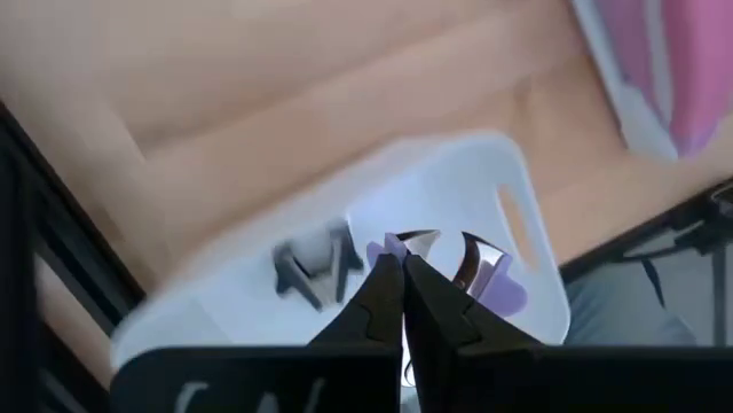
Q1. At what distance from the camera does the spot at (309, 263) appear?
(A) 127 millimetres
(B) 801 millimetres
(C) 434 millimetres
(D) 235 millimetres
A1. D

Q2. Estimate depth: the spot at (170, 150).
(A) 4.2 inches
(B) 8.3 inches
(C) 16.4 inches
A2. B

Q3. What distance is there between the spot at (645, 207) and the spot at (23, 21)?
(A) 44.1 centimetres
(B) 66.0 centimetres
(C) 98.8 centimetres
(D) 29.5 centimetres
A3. A

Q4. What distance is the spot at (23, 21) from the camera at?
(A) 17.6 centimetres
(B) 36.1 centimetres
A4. A

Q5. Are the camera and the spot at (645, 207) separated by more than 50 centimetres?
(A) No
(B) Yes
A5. A

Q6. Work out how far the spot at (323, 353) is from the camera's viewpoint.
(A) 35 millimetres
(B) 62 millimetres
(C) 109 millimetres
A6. A

